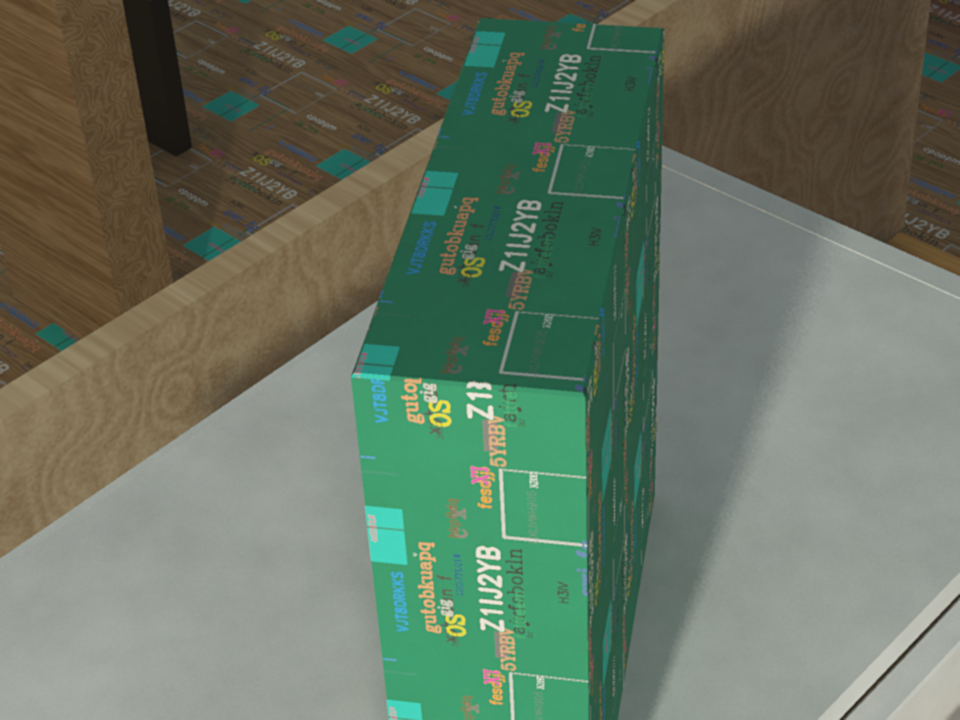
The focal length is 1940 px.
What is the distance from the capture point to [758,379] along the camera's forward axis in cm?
75.1

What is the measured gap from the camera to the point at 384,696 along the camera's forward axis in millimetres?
637

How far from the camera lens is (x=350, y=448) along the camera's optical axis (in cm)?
73.0

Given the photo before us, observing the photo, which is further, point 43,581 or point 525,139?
point 43,581

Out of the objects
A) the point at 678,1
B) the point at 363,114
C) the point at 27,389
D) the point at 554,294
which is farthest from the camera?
the point at 363,114

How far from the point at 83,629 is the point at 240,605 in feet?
0.177

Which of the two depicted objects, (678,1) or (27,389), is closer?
(27,389)

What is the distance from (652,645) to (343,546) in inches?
4.64

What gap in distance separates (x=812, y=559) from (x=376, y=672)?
15.7 centimetres

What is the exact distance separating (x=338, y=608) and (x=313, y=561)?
0.025m

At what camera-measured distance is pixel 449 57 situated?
3200 mm

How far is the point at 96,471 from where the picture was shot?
99.9 cm

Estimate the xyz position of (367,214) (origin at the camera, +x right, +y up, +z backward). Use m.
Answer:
(-0.062, 0.081, -1.076)

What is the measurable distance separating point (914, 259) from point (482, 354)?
38.6 cm

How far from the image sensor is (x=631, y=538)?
617 millimetres

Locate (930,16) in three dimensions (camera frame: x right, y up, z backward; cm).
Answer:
(75.2, 57.3, -323.6)

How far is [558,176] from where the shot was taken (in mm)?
521

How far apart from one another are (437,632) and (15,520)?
19.92 inches

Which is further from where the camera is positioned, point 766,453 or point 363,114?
point 363,114

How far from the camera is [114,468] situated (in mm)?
1009

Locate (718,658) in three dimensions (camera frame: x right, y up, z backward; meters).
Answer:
(0.079, -0.099, -0.643)

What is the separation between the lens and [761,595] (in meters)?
0.664

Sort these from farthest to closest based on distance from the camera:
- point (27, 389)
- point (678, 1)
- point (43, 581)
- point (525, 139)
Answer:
point (678, 1), point (27, 389), point (43, 581), point (525, 139)
